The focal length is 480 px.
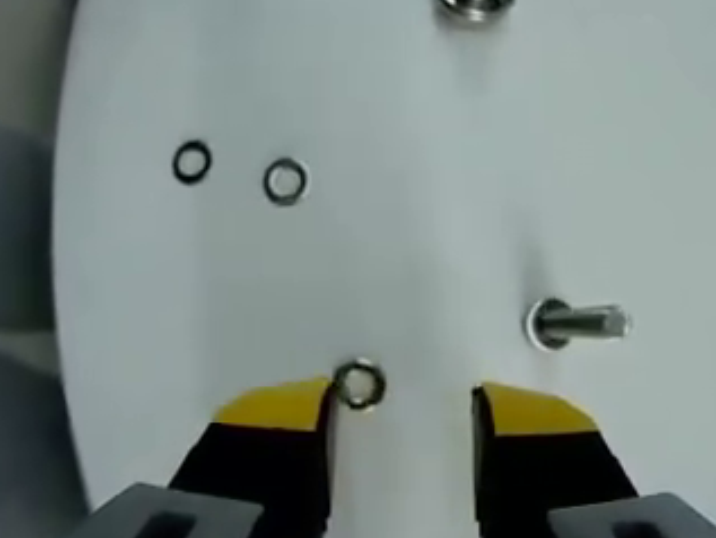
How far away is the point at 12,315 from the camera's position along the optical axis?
18.2 centimetres

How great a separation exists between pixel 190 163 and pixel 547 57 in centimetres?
16.0

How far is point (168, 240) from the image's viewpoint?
0.18 metres

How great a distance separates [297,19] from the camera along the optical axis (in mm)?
191

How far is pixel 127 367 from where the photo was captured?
0.18 metres

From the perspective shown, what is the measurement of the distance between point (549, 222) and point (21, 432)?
24.6 centimetres

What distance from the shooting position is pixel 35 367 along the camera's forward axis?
0.606 ft

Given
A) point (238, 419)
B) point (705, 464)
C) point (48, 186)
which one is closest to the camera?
point (238, 419)

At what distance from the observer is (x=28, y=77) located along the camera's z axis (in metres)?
0.20

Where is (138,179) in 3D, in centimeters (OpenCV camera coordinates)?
(-9.4, -3.5, 18.7)

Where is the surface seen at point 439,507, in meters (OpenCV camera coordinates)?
(0.029, 0.091, 0.164)

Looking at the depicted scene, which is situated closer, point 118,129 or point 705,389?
point 705,389

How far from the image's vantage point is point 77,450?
0.576 ft

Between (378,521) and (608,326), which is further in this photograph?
(378,521)

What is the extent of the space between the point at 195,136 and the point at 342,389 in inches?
4.61

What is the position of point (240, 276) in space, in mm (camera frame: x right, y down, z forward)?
(-45, 4, 179)

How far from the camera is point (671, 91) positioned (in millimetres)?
176

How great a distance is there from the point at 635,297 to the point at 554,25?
0.411ft

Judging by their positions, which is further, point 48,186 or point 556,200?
point 48,186

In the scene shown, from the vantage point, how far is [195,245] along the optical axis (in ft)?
0.60

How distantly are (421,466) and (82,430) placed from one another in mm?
141

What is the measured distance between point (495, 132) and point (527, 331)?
79 mm

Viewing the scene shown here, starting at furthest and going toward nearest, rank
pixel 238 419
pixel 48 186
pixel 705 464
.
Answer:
pixel 48 186
pixel 705 464
pixel 238 419
